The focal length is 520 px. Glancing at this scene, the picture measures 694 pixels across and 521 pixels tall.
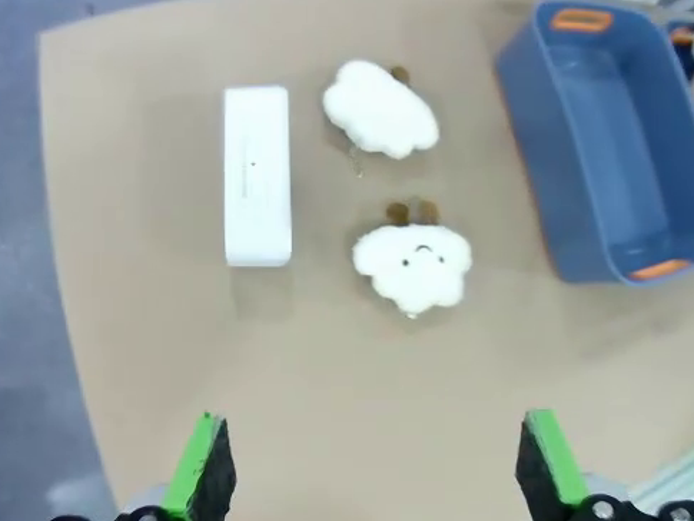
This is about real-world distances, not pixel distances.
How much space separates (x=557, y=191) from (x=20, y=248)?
4.159ft

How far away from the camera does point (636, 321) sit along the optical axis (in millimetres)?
512

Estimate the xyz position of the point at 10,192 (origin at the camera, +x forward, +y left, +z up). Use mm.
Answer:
(1178, 897, 190)

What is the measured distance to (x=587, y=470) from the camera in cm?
47.1

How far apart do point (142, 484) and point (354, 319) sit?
0.745ft

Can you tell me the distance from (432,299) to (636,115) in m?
0.36

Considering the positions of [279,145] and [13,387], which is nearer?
[279,145]

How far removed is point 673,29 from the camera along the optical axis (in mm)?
497

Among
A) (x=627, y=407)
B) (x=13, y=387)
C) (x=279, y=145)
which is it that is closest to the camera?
(x=279, y=145)

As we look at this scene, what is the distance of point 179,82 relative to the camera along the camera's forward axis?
0.43m

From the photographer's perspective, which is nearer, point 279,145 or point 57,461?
point 279,145

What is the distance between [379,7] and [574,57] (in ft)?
0.76

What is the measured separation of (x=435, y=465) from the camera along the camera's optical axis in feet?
1.43

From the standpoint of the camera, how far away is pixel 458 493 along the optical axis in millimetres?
436

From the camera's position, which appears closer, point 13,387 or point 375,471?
point 375,471

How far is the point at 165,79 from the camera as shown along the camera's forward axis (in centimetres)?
42.8

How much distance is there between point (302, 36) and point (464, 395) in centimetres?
36.8

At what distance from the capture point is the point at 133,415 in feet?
1.26

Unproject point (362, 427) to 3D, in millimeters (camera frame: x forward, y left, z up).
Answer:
(425, -13, -141)

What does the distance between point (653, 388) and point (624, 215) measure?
20.0 centimetres

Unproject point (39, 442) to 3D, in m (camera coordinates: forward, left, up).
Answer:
(1.117, 0.797, -0.462)

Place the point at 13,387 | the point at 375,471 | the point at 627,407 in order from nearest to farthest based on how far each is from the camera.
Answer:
the point at 375,471
the point at 627,407
the point at 13,387

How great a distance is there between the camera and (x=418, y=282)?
416 mm
